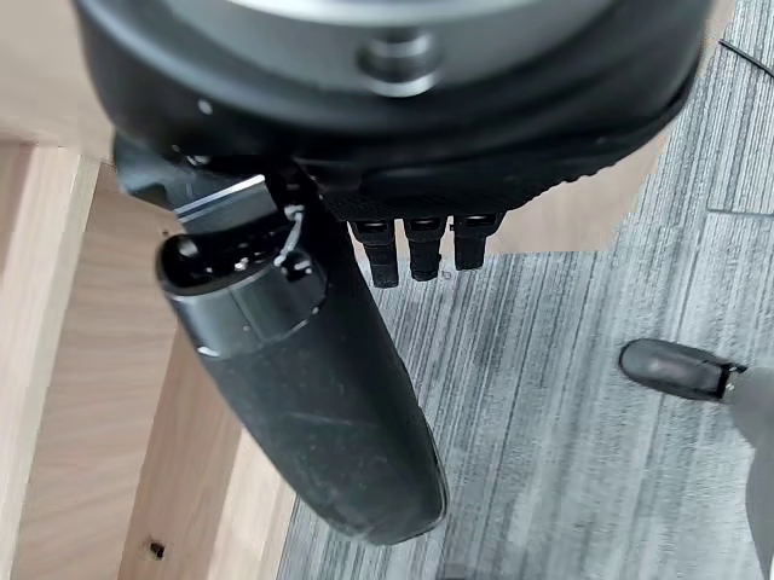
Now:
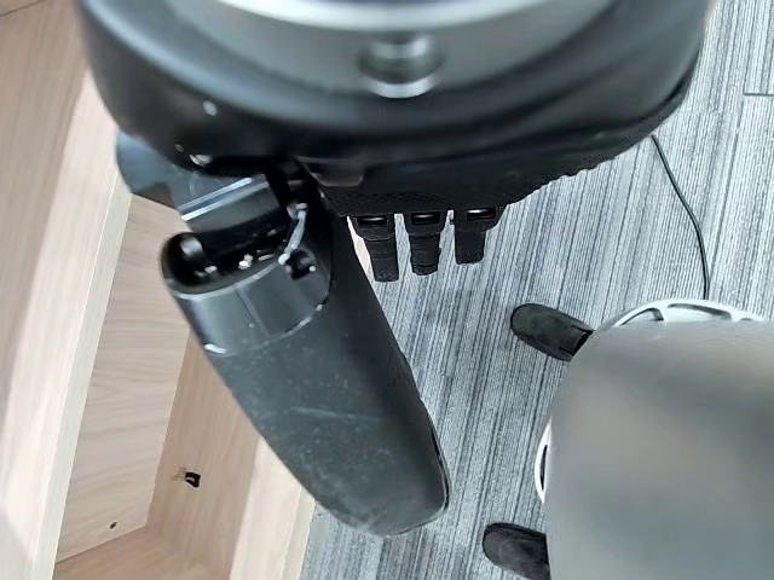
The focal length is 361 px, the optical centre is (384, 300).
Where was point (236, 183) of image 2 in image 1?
moved
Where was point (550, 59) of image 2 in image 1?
on the gripper
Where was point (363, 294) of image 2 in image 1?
on the gripper
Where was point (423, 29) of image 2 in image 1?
moved
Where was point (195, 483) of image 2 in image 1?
[159, 554]
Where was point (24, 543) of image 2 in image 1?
out of view
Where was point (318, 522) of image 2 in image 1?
out of view
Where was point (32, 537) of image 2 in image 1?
out of view
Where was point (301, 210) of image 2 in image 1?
on the gripper
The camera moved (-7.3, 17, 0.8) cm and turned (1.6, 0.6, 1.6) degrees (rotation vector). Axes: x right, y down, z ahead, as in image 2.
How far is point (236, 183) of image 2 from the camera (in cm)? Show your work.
Same point in image 1: it moved, so can't triangulate
Depth by eye ≈ 6.0 cm
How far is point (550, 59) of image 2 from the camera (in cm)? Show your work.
Same point in image 1: it moves with the camera, so can't triangulate
Depth by eye ≈ 4.5 cm
